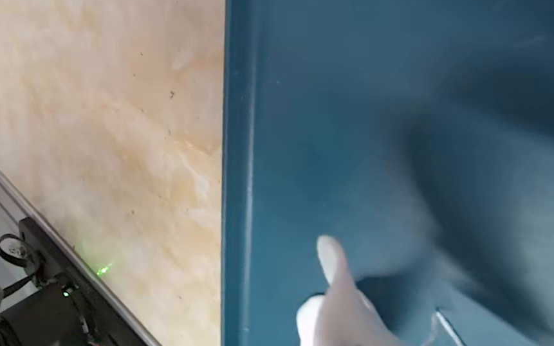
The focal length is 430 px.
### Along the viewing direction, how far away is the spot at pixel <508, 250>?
I'd estimate 15.5 cm.

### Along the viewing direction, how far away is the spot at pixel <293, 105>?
I'd estimate 17.9 cm.

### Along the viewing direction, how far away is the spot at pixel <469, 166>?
I'd estimate 15.2 cm.

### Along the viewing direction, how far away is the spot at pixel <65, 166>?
I'd estimate 31.0 cm.

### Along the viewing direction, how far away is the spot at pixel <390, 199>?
I'd estimate 17.1 cm.

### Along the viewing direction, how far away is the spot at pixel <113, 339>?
I'd estimate 33.2 cm.

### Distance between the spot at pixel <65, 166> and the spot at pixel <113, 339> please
Just about 13.4 cm.

